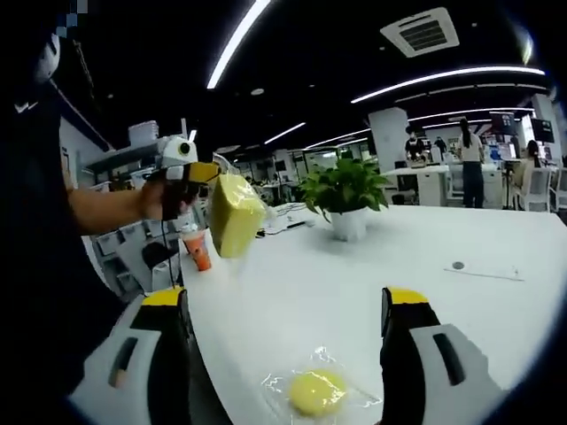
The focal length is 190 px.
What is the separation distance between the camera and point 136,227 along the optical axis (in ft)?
5.601

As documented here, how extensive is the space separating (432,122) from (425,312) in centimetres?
665.4

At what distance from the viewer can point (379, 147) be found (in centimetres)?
467.1

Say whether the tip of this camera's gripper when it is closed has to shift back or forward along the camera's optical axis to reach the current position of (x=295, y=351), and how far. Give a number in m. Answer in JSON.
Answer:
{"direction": "forward", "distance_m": 0.145}

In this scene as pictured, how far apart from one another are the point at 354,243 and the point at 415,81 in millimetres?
3809

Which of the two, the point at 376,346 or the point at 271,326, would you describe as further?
the point at 271,326

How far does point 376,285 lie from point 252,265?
461 millimetres

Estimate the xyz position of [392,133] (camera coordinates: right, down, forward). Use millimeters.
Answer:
(2987, -2114, 4235)

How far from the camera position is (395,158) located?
434.8 cm

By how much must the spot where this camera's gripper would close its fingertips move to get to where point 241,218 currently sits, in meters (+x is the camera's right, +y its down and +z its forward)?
(-0.055, -0.047, 0.058)

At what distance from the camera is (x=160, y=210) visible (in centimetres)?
29.7

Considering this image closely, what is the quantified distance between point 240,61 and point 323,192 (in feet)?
8.585

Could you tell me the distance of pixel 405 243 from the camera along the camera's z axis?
0.583 metres

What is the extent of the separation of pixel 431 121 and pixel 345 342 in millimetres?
6535

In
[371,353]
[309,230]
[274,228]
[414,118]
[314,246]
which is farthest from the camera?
[414,118]

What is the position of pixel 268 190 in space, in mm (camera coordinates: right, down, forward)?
(-494, -583, 5761)

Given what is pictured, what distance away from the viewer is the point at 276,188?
5701 millimetres

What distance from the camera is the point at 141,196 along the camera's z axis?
0.916 feet

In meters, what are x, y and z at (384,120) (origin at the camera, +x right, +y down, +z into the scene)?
(2.810, -2.518, 4.328)

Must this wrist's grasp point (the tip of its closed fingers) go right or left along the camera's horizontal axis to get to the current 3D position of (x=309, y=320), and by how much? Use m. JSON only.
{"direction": "right", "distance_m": 0.043}

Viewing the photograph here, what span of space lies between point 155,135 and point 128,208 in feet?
7.404

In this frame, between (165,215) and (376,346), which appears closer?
(376,346)

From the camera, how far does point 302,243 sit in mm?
843

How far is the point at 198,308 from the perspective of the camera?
17.45 inches

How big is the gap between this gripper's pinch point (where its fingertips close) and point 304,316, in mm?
310

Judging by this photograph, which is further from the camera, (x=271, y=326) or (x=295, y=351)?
(x=271, y=326)

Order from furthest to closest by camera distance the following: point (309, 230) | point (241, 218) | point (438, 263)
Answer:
point (309, 230)
point (438, 263)
point (241, 218)
